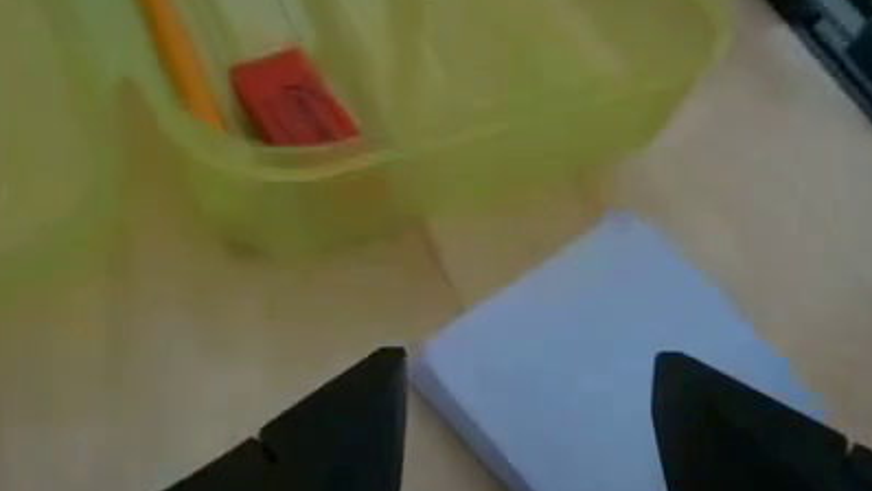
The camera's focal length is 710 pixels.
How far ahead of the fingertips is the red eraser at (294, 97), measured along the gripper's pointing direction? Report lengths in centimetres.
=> 8.2
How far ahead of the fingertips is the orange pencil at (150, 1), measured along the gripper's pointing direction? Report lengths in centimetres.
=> 10.8
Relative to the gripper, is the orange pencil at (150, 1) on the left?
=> Yes
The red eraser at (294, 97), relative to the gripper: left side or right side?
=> left
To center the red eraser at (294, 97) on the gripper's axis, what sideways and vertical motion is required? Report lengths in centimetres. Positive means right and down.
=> -5.6, -3.5
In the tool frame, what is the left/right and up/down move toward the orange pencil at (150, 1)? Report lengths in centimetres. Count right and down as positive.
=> -10.0, -5.8
